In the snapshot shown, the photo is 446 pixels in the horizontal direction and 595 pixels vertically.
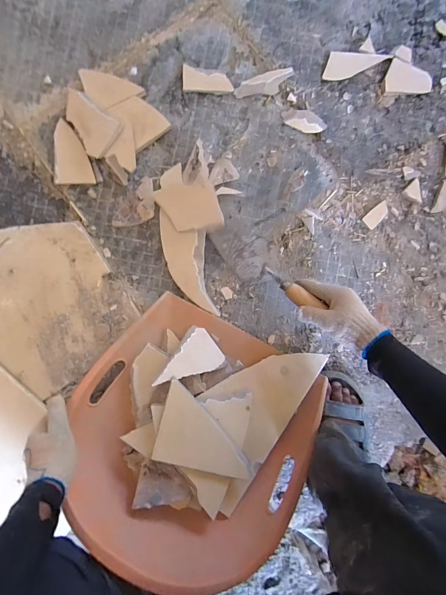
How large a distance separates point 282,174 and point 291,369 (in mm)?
392

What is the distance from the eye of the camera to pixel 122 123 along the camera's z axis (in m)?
0.579

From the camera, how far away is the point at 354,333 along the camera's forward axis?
454 mm

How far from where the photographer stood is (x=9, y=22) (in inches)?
24.22

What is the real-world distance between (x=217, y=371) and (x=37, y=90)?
69.0cm

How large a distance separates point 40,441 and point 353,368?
0.568 m

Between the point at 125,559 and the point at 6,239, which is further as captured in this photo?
the point at 6,239

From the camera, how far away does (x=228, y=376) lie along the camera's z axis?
1.830ft

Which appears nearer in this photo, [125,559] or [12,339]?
[125,559]

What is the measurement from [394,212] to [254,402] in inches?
18.72

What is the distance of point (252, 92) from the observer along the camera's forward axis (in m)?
0.604

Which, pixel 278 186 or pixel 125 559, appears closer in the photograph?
pixel 125 559

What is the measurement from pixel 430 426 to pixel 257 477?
1.003 ft

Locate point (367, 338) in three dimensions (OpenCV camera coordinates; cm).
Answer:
(22.0, 6.2, 44.5)

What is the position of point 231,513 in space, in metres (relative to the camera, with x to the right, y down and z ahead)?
(0.016, 0.383, 0.519)

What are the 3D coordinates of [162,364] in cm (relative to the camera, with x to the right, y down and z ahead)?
(-11.4, 12.5, 54.7)

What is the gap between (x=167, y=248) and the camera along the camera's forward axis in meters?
0.587

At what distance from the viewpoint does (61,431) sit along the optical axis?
1.470ft

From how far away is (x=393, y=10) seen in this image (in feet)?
1.982

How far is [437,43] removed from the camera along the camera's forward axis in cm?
59.8

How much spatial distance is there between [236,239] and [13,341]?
1.614ft
